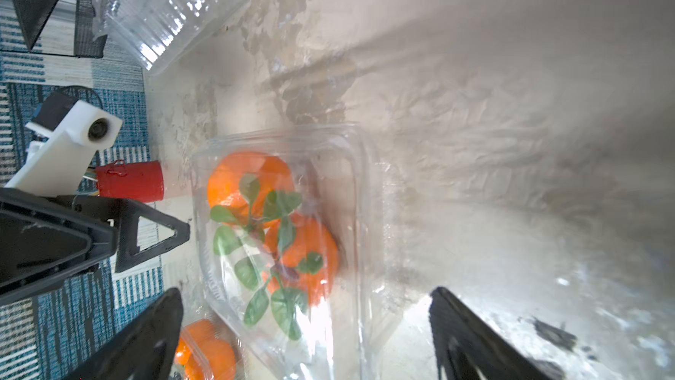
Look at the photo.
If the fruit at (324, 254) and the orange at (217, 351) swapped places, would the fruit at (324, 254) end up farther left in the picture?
Yes
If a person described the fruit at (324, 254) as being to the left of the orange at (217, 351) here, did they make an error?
Yes
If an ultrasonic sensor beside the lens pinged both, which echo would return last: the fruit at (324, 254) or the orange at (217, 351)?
The orange
